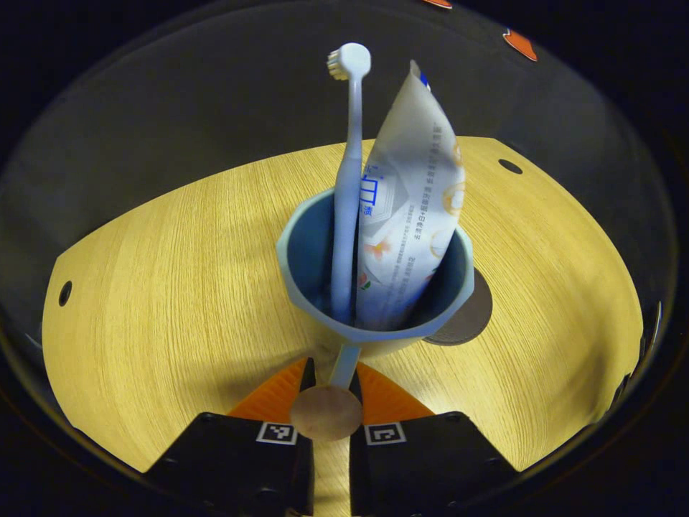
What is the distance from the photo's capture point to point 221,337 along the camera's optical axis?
8.19 inches

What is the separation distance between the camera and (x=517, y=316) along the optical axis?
0.216m

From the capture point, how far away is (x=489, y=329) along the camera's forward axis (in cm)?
21.0

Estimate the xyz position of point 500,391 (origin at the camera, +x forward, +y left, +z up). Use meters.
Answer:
(0.166, -0.177, -0.163)

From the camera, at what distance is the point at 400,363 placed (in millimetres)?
192

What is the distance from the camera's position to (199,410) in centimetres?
15.7

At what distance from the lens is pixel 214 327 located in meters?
0.214

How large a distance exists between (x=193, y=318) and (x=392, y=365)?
0.746 ft

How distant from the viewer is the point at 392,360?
0.193 metres

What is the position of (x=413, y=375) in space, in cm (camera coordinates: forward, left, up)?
(18.6, -6.7, -12.5)

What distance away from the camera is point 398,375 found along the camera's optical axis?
0.186 metres

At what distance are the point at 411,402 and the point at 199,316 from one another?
0.242 meters

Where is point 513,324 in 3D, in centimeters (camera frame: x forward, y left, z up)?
(21.0, -20.6, -8.8)

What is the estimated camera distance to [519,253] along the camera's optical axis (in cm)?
26.9
